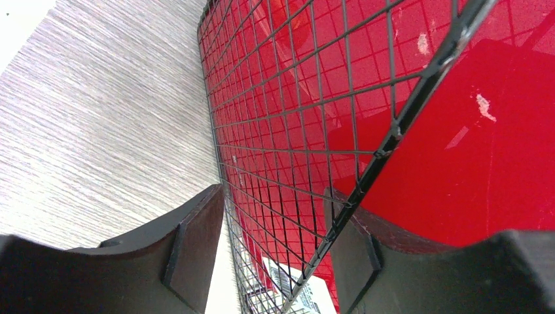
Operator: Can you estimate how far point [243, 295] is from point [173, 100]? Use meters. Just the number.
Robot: 0.181
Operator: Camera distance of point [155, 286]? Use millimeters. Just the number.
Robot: 67
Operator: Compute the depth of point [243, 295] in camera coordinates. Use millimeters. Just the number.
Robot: 252
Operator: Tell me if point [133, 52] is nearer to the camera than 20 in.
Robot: yes
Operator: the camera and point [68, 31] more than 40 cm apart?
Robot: no
